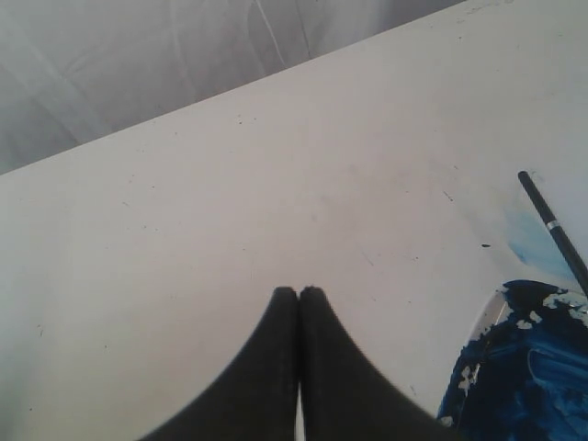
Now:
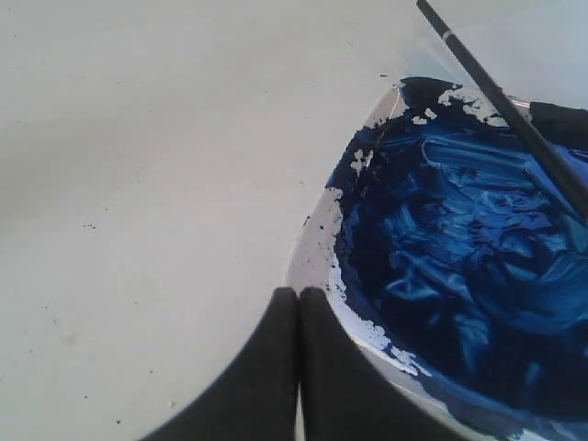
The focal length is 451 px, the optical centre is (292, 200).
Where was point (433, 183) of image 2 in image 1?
[539, 408]
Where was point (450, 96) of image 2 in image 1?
[555, 300]
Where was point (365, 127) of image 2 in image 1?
[471, 341]
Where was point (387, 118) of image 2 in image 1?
[492, 326]
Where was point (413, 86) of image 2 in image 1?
[517, 290]
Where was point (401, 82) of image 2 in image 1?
[504, 286]
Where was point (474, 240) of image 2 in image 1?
out of view
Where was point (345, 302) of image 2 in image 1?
out of view
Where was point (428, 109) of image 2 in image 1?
[533, 312]
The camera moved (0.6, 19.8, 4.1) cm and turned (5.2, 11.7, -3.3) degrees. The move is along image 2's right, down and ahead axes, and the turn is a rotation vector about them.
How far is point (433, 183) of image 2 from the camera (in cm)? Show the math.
Same point in image 1: (539, 408)
Lens distortion: small
Without the rotation = (539, 408) rotated by (-5.2, -11.7, 3.3) degrees = (426, 451)
Shift in y = 451 − 183 = 268 px
Pixels from centre = 451 − 200 = 251 px
Depth = (focal length × move down − pixels from centre × move ahead) / shift = (451 × 19.8 − 251 × 4.1) / 268 = (8929.8 − 1029.1) / 268 = 7900.7 / 268 = 29.5 cm
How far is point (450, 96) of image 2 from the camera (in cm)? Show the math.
Same point in image 1: (555, 300)
Lens distortion: small
Without the rotation = (555, 300) rotated by (-5.2, -11.7, 3.3) degrees = (441, 345)
Shift in y = 345 − 96 = 249 px
Pixels from centre = 345 − 200 = 145 px
Depth = (focal length × move down − pixels from centre × move ahead) / shift = (451 × 19.8 − 145 × 4.1) / 249 = (8929.8 − 594.5) / 249 = 8335.3 / 249 = 33.5 cm
